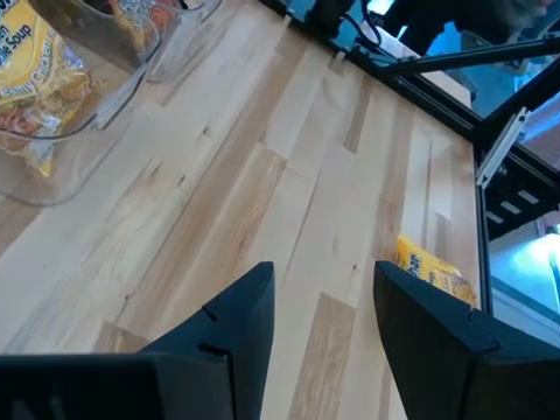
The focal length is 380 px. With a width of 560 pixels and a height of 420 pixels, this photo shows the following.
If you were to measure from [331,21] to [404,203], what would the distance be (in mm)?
331

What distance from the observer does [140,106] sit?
42.4cm

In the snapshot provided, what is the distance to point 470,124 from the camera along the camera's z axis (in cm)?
71.3

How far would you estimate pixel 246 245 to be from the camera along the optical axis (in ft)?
1.28

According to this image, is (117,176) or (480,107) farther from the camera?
(480,107)

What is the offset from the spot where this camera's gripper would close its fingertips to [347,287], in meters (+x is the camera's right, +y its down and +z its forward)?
(0.062, 0.066, 0.310)

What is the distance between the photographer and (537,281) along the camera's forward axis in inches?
82.67

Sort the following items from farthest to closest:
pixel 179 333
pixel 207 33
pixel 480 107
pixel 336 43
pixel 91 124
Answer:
pixel 480 107
pixel 336 43
pixel 207 33
pixel 91 124
pixel 179 333

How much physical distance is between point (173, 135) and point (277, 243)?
16.6 cm

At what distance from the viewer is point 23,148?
0.31 metres

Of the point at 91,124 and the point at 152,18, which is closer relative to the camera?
the point at 91,124

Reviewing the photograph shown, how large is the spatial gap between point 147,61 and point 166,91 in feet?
0.46

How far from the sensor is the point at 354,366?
0.37 metres

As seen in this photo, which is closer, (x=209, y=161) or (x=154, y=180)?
(x=154, y=180)

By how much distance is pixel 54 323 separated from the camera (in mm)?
285

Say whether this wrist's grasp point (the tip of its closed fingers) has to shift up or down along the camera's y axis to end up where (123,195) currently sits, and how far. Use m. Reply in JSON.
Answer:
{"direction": "up", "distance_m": 0.034}

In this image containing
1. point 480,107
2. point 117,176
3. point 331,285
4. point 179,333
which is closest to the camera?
point 179,333

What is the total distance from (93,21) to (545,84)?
67.0 cm

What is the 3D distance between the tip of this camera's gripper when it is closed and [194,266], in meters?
0.27

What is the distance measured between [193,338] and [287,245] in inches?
13.82

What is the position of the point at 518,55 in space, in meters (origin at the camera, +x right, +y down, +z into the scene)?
(0.375, -0.243, 0.581)

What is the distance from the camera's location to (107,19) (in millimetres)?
404

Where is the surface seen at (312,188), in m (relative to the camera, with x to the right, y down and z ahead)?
(0.040, -0.027, 0.473)

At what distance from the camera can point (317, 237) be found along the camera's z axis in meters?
0.44

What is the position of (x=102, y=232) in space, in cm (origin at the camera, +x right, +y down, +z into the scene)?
(-15.7, 2.0, 33.6)

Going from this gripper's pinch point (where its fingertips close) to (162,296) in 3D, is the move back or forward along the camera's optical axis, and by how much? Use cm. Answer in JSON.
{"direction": "forward", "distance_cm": 22.0}

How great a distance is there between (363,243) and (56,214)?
327 millimetres
